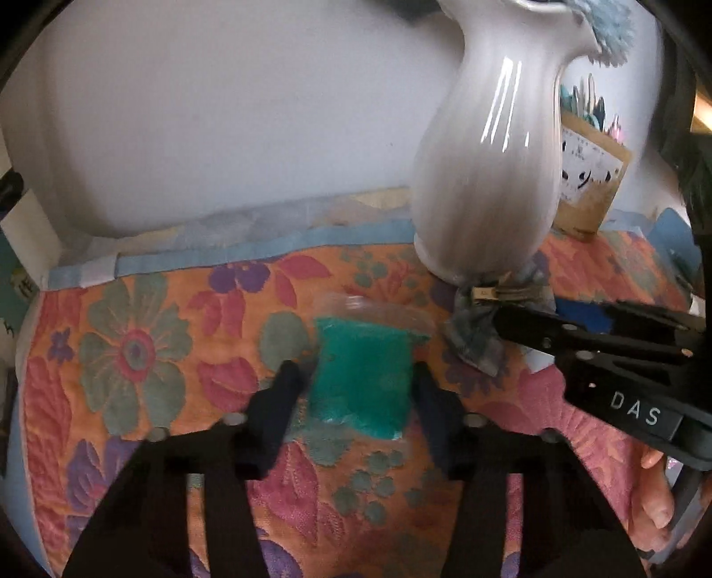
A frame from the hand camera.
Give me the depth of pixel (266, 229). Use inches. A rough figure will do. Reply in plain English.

In this image, the depth of pixel (266, 229) is roughly 8 inches.

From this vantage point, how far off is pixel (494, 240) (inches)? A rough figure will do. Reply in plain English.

Pixel (494, 240) is at a depth of 5 inches.

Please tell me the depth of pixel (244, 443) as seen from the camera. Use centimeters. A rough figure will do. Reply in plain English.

Pixel (244, 443) appears at a camera distance of 7 centimeters.

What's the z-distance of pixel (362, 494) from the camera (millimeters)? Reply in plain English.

Measured from the camera, pixel (362, 494) is 92 millimeters away.

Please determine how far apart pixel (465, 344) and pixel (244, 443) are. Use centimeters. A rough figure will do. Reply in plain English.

Pixel (244, 443) lies at a distance from pixel (465, 344) of about 11 centimeters.

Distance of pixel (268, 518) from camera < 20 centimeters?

yes

